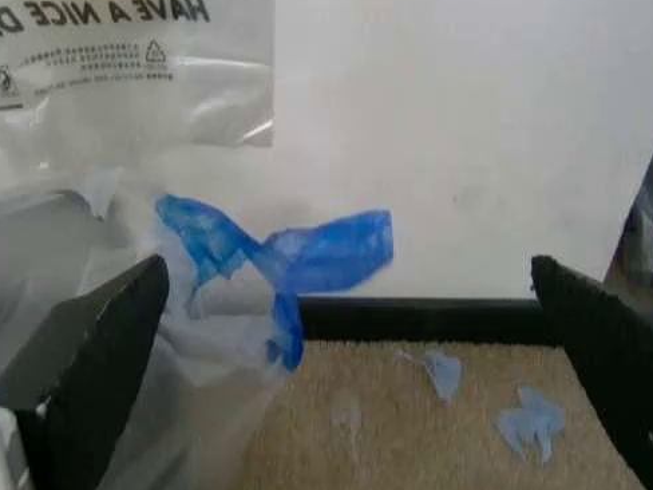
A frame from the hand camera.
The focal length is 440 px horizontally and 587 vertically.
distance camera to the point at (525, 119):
0.424 m.
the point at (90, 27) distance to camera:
0.357 m.
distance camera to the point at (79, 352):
0.076 m.
